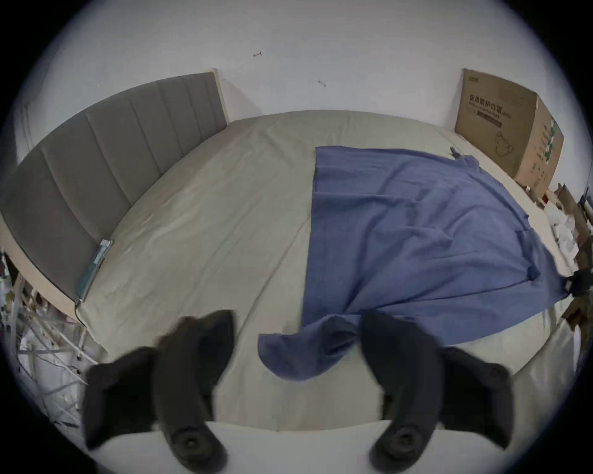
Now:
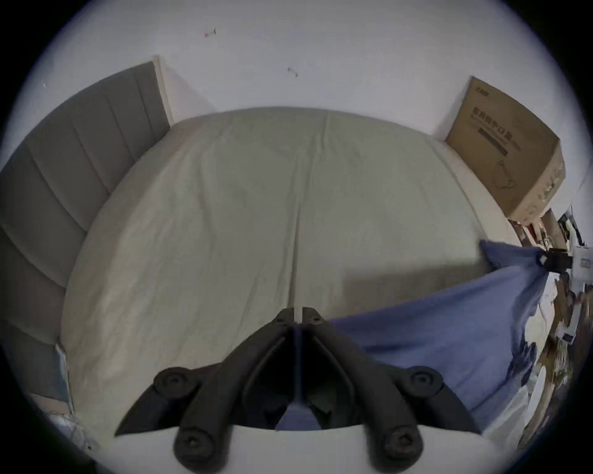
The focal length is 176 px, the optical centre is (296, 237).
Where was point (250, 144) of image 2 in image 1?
[298, 125]
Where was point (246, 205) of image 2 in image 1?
[303, 144]
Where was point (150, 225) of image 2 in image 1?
[233, 156]
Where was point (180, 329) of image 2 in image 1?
[259, 186]
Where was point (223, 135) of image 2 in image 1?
[276, 123]
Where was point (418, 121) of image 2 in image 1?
[425, 115]
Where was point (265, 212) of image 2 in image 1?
[316, 146]
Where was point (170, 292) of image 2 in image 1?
[253, 174]
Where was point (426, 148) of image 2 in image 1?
[430, 131]
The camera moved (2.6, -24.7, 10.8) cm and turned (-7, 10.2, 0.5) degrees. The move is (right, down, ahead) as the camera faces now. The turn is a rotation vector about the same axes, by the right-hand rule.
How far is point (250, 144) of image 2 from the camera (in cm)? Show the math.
Same point in image 1: (298, 125)
Lens distortion: too large to triangulate
Depth: about 40.6 cm
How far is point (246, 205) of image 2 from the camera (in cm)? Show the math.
Same point in image 1: (303, 144)
Lens distortion: too large to triangulate
Depth: about 28.4 cm
